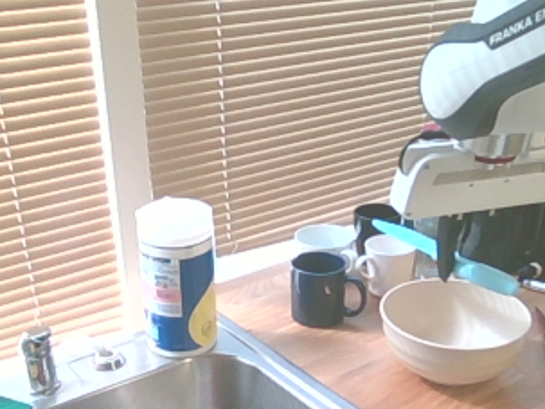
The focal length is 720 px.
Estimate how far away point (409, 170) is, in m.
0.76
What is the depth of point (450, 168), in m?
0.76
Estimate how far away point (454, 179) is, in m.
0.78
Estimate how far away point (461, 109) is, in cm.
60.6
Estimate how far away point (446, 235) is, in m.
0.83
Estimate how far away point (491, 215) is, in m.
0.82
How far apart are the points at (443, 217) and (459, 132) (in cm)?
21.1
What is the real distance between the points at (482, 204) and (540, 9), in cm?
31.2
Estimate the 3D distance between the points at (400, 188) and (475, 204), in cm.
9.6
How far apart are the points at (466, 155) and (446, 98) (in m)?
0.17
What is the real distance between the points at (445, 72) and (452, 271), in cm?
30.9
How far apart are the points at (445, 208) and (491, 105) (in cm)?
21.5
